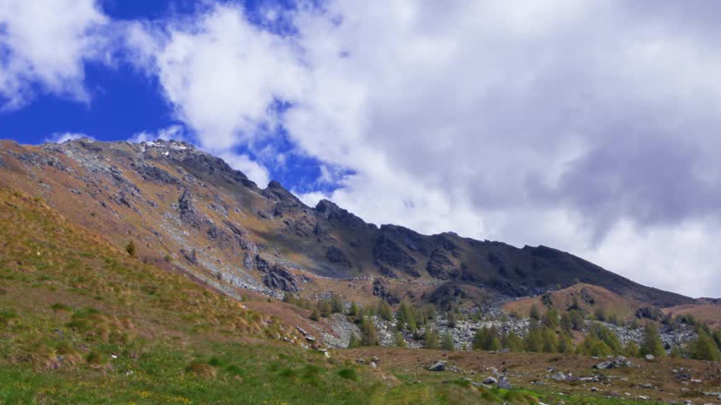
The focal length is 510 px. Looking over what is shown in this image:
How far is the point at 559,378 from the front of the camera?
6881 cm

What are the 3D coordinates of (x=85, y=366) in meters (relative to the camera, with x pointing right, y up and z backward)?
(-15.37, -9.34, -30.07)

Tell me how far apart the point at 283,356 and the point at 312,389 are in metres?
8.57

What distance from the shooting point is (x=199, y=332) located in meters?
46.6

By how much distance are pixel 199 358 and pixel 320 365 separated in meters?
11.2

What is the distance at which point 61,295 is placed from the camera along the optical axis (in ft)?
144

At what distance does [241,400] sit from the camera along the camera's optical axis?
30527mm

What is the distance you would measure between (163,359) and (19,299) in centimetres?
1246

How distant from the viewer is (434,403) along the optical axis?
37.5m

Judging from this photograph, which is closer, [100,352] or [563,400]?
[100,352]

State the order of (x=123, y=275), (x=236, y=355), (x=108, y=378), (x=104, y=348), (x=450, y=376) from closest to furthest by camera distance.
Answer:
(x=108, y=378) → (x=104, y=348) → (x=236, y=355) → (x=123, y=275) → (x=450, y=376)

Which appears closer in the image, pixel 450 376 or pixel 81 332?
pixel 81 332

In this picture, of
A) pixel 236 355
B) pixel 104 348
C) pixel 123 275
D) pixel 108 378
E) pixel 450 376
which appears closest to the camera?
pixel 108 378

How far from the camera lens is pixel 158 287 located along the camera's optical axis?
53.7m

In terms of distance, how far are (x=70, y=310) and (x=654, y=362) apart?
2980 inches

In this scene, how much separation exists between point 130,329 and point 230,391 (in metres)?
12.5

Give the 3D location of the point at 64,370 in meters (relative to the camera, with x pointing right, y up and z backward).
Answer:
(-15.77, -9.13, -28.76)

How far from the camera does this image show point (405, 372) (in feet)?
223

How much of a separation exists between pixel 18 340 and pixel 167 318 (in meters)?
16.9

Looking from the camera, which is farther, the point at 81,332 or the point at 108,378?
the point at 81,332

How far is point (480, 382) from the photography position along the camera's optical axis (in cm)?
5967

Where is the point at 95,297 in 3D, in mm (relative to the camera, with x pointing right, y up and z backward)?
(-22497, -8274, -45771)

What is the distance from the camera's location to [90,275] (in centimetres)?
4995
